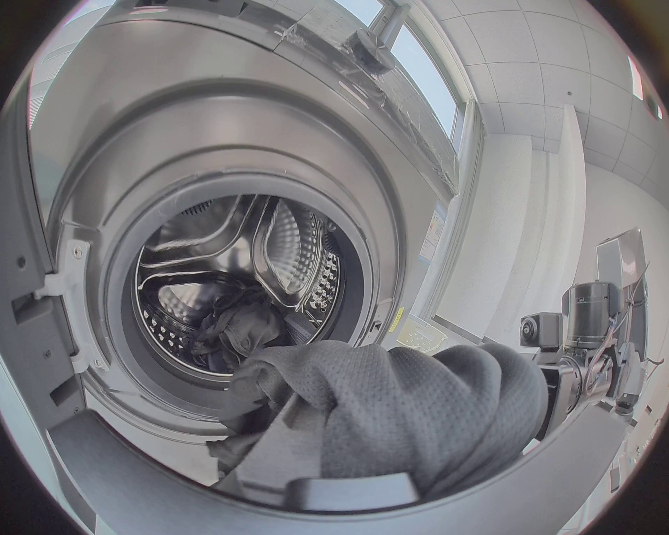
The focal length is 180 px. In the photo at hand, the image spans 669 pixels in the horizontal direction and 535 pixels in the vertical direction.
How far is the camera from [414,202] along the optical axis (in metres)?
0.24

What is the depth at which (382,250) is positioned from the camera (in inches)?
9.63

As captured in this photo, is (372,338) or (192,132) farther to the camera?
(372,338)

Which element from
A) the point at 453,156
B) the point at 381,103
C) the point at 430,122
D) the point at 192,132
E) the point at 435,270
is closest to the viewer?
the point at 192,132

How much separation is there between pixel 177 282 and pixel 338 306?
368 millimetres

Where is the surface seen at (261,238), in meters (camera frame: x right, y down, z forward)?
(-0.171, -0.067, 0.410)

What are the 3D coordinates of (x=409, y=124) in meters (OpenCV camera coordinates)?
(0.094, -0.177, 0.178)

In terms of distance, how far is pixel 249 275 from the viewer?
1.371 feet

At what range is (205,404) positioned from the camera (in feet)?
0.56

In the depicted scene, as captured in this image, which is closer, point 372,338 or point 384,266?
point 384,266

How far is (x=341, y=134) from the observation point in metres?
0.15

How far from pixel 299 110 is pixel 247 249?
336 mm

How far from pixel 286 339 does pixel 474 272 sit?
236.1 centimetres

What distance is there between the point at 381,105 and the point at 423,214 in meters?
0.17

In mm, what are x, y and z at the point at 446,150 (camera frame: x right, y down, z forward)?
(199, -206, 252)

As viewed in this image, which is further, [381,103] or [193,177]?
[381,103]

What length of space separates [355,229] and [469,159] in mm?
2292

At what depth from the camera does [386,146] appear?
179 millimetres

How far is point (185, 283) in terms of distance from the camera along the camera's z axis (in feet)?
1.13

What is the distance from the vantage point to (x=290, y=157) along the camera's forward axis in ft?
0.45

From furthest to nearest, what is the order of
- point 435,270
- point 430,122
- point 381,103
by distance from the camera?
point 435,270, point 430,122, point 381,103

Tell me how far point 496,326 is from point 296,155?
2.63m

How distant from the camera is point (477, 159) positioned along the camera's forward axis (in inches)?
64.03
